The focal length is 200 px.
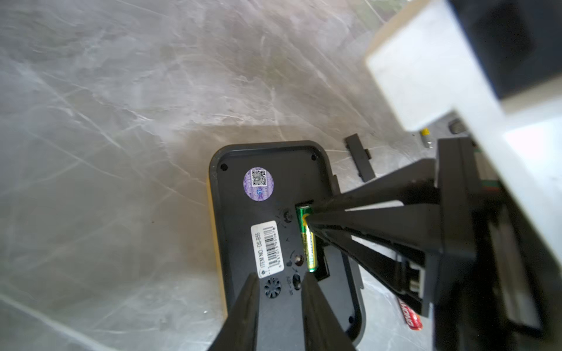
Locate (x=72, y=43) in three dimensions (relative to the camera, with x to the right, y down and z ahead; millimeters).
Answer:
(-155, -91, 147)

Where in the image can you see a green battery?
(311, 246)

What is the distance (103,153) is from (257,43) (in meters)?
0.177

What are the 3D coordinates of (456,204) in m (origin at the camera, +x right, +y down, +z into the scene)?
(0.074, 0.012, 0.083)

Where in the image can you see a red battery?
[410,316]

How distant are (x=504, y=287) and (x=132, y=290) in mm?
187

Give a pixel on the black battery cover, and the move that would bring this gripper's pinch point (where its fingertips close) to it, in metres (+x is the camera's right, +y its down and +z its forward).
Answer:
(360, 158), offset (0.097, -0.067, 0.141)

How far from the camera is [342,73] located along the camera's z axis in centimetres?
26.4

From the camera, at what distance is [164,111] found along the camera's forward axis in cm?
16.3

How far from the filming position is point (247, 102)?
19.6cm

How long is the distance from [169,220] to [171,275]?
37 mm

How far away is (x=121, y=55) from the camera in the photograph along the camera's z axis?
0.159m

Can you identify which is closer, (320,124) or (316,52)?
(320,124)

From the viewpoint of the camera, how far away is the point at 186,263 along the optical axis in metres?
0.145

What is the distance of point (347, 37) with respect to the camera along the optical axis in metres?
0.287

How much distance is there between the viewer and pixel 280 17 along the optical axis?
242 millimetres

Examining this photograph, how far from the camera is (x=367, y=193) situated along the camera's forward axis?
0.392ft

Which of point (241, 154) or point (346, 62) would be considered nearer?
point (241, 154)

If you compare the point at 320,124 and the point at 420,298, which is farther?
the point at 320,124

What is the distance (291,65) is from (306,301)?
0.741ft
